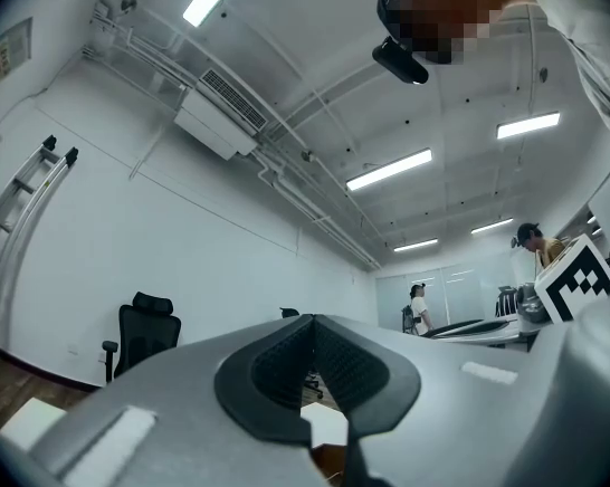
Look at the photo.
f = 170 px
Q: Would you say the spot at pixel (x=423, y=266) is behind the spot at pixel (x=187, y=313), depth-wise, from the camera's view?
A: yes
Q: Which is farther from the spot the photo was taken from, the spot at pixel (x=308, y=141) or the spot at pixel (x=265, y=113)? Answer in a sentence.
A: For the spot at pixel (x=308, y=141) versus the spot at pixel (x=265, y=113), the deeper object is the spot at pixel (x=308, y=141).
Q: The spot at pixel (x=426, y=197) closer than 4 metres to the lens?
A: no
Q: camera to the spot at pixel (x=275, y=183) distance pls
Give it in m. Answer in a sentence.
A: From the viewpoint of this photo, the spot at pixel (x=275, y=183) is 5.04 metres away.
Q: How far into the scene is the spot at pixel (x=360, y=219), counting from the camera? Give it in m. Answer in a sentence.
A: The camera sees the spot at pixel (x=360, y=219) at a depth of 9.80 metres.
Q: Next, the distance between the spot at pixel (x=426, y=197) and the spot at pixel (x=308, y=141). Give it in m. Answer in a sentence.
A: Measured in 3D, the distance from the spot at pixel (x=426, y=197) to the spot at pixel (x=308, y=141) is 6.67 metres.
